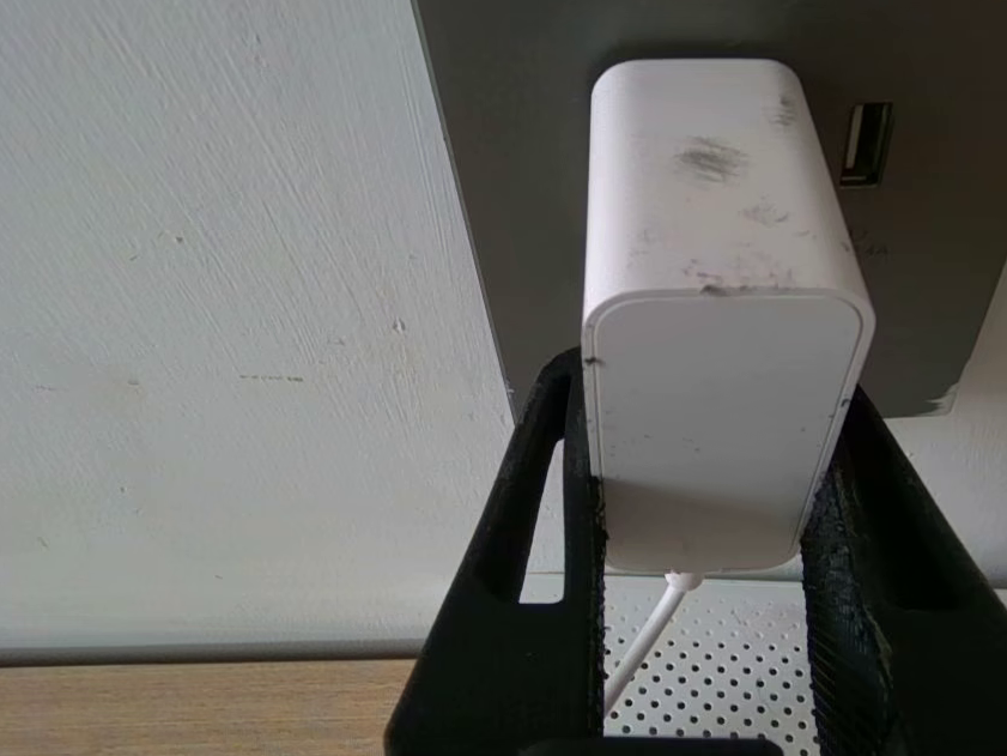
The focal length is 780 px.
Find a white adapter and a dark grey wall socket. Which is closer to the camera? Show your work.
White adapter: pixel (728, 316), depth ~ 8.2 cm
Dark grey wall socket: pixel (930, 47), depth ~ 10.8 cm
Comparison: 8.2 < 10.8
Closer to the camera: white adapter
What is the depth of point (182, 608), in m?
0.252
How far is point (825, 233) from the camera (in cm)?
8.6
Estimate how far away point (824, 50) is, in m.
0.108
